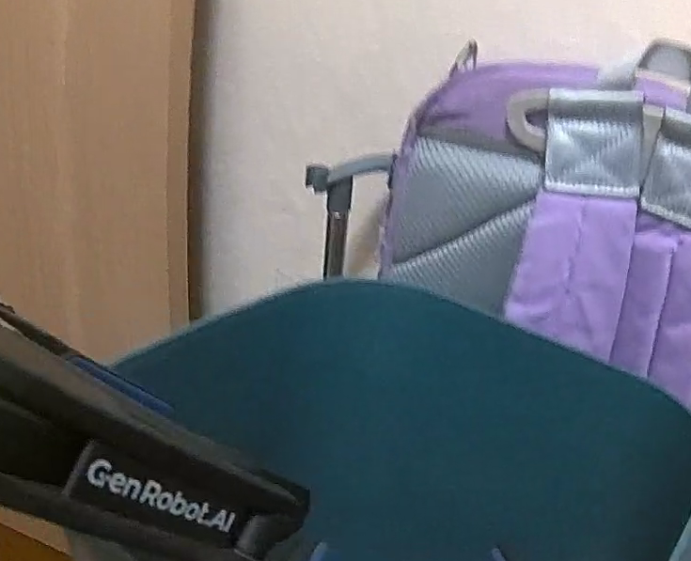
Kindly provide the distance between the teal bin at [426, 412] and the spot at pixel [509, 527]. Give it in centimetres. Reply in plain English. Just about 7.7 cm.
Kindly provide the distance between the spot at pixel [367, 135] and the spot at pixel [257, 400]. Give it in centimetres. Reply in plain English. Just about 36.6 cm.
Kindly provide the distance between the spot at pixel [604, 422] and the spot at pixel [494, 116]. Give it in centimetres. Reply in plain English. Just about 17.0 cm.
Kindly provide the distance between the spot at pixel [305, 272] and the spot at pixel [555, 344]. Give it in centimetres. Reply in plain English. Just about 44.4 cm.
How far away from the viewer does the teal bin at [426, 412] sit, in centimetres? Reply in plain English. 36.6 cm or so.
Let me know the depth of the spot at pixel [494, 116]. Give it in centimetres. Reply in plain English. The spot at pixel [494, 116] sits about 36.4 cm away.
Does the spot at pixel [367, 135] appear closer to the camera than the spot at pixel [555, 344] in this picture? no
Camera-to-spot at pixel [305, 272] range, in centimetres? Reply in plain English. The depth is 73.6 cm.
